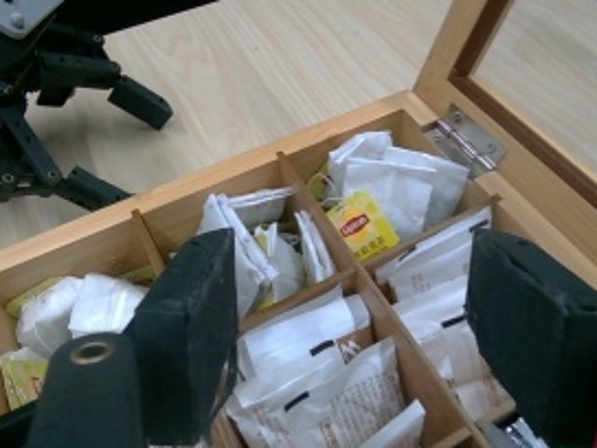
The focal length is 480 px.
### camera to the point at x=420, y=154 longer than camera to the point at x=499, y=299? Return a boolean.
True

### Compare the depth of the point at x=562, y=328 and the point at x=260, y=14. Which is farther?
The point at x=260, y=14, it's more distant.

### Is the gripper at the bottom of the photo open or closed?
Open

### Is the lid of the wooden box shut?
No, the lid of the wooden box is open.

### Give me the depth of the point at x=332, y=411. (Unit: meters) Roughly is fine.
0.16 m, roughly.

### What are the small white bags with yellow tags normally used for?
Making tea

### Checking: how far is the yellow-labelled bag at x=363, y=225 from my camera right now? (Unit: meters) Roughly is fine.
Roughly 0.21 m from the viewpoint.

